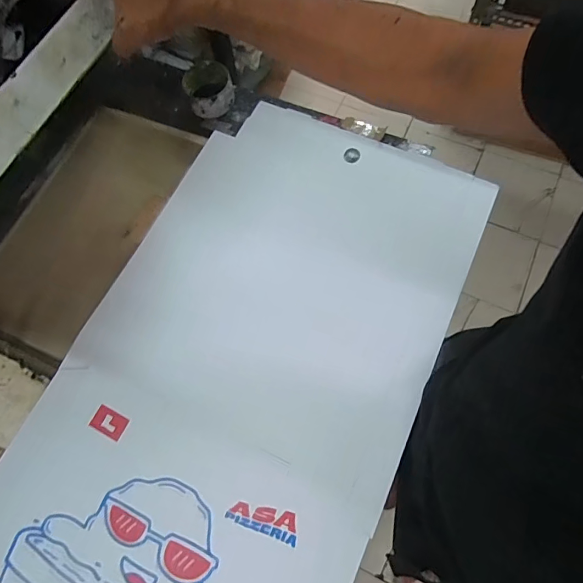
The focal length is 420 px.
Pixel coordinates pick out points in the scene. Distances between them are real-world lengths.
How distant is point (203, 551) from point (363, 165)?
23.11 inches

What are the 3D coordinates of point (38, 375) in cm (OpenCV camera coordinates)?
(-35.2, 11.7, 58.9)

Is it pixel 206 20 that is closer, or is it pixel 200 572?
pixel 206 20

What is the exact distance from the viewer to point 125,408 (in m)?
0.56

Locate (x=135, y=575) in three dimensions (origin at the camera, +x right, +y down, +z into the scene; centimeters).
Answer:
(-18.1, 32.9, 49.1)

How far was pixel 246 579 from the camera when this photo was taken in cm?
48.3

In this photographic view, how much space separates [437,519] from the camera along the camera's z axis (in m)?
0.36

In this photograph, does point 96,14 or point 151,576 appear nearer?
point 96,14

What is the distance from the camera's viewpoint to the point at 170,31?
37.8cm

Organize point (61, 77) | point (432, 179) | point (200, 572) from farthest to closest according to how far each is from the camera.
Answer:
point (432, 179), point (200, 572), point (61, 77)

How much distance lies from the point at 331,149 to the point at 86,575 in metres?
0.67

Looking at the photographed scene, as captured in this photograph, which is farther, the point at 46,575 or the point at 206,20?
the point at 46,575

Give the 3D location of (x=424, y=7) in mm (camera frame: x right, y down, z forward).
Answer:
(619, -1316, 1930)

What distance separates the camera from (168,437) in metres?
0.55

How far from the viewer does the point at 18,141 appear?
35.2 cm

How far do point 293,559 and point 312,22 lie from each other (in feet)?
1.82

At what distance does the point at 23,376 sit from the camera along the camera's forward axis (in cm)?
58.9

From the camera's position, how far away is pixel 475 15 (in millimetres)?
1285

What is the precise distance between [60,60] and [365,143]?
456 mm

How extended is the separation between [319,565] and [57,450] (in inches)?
14.05

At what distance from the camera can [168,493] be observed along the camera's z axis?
519 millimetres

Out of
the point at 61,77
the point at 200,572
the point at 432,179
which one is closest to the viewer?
the point at 61,77

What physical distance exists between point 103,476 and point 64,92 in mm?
440
